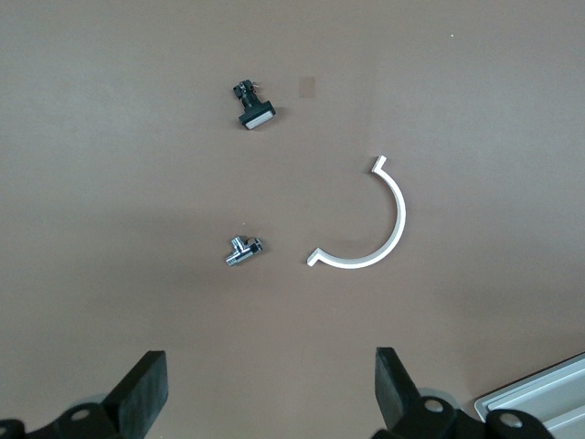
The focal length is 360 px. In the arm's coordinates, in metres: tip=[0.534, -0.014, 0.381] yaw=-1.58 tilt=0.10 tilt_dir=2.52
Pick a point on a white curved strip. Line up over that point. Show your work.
White curved strip: pixel (320, 255)
Going straight down, the gripper lands at: (302, 221)
Offset right in the picture ~ 0.026 m
Offset up in the picture ~ -0.050 m
Picture right, in the arm's axes = (cos(yaw), sin(yaw)) = (cos(-1.58), sin(-1.58)) = (-0.009, -1.000)
Picture up, in the arm's axes = (-sin(yaw), cos(yaw)) = (1.000, -0.009)
Move = offset right * picture right + offset up * picture up = 0.026 * (-0.009, -1.000) + (-0.050) * (1.000, -0.009) = (-0.050, -0.026) m
Target = tip + move = (0.534, -0.014) + (-0.050, -0.026) = (0.484, -0.040) m
Distance to move = sqrt((-0.050)**2 + (-0.026)**2) = 0.056 m
Already lined up (within 0.02 m)? 0.056 >= 0.02, so no
